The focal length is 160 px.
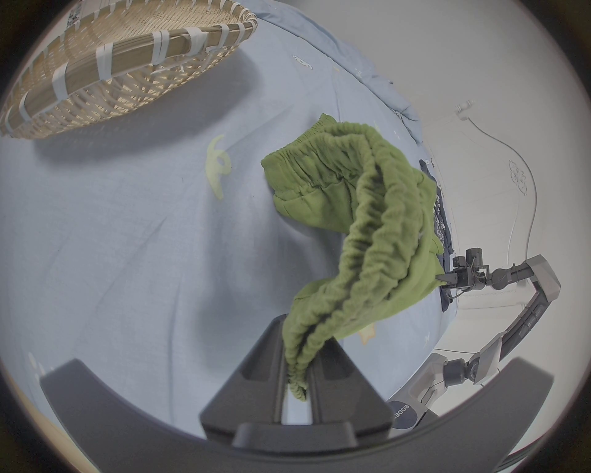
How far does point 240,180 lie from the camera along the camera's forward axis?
0.12 meters

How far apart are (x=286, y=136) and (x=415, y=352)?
17.73 inches

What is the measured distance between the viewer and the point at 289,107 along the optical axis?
0.17 meters

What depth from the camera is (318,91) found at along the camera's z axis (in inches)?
8.66

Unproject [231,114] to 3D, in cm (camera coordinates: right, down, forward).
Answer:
(-6.3, -11.8, 12.4)

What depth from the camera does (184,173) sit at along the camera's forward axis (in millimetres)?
96

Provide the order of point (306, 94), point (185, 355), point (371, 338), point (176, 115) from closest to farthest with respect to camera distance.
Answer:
1. point (185, 355)
2. point (176, 115)
3. point (371, 338)
4. point (306, 94)

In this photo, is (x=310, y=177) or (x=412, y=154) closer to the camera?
(x=310, y=177)

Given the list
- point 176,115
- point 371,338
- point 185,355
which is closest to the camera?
point 185,355

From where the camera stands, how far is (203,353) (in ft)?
0.27

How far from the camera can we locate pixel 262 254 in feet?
0.39

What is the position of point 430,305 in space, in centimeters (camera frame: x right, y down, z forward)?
(35.5, 18.3, 32.1)

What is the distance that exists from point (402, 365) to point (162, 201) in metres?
0.40

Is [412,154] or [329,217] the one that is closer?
[329,217]

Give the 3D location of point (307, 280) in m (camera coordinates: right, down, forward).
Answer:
(0.010, 0.039, 0.137)

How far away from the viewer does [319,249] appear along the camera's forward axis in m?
0.15

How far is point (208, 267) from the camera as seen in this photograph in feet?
0.32

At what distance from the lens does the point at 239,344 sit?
9.4 cm

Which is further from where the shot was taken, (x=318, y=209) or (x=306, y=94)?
(x=306, y=94)

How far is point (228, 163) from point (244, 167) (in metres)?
0.01

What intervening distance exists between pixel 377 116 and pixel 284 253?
20.25 inches

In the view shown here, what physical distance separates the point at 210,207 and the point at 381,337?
0.25 meters

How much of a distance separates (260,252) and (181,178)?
0.08 metres
